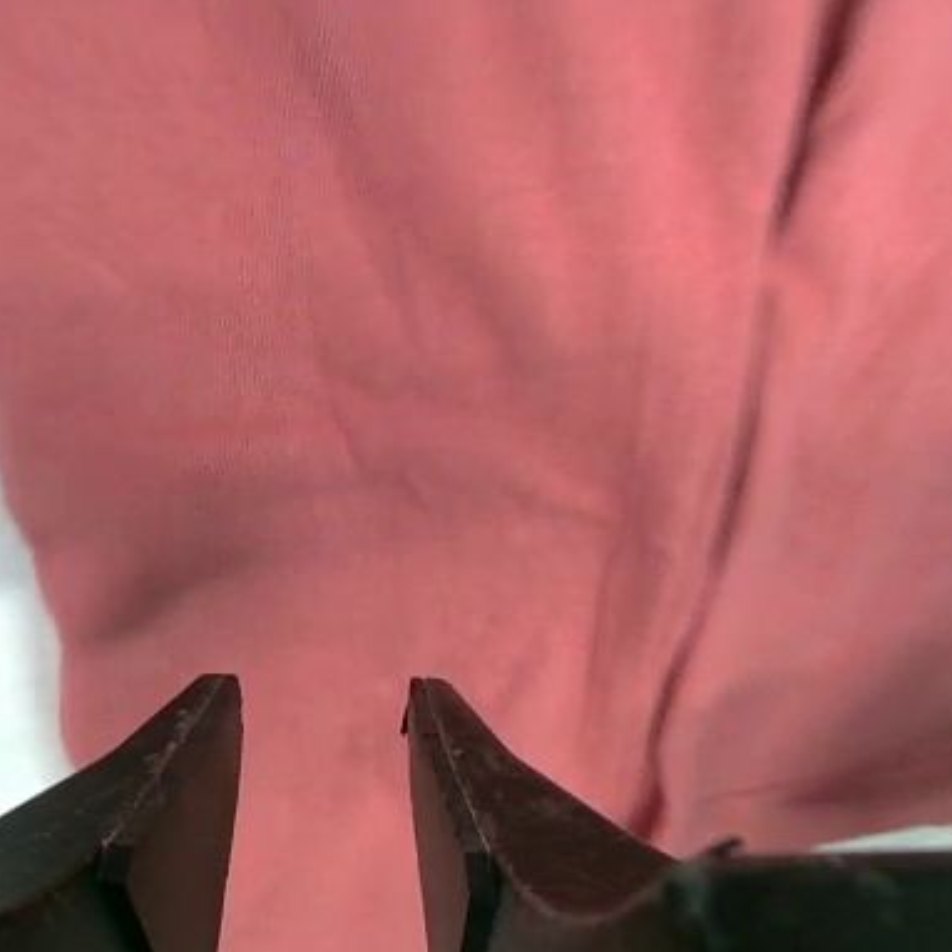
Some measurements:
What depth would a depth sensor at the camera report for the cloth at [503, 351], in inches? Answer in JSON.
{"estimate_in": 6}
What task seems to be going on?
The gripper seems to be reaching toward a piece of fabric, perhaps to pick it up or fold it.
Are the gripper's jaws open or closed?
The gripper's jaws are open, with a gap between them.
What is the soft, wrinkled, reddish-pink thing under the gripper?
It is a piece of cloth, possibly a garment.
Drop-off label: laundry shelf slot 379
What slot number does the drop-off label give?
The label gives slot 379.
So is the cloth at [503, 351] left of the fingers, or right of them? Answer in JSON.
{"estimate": "right"}
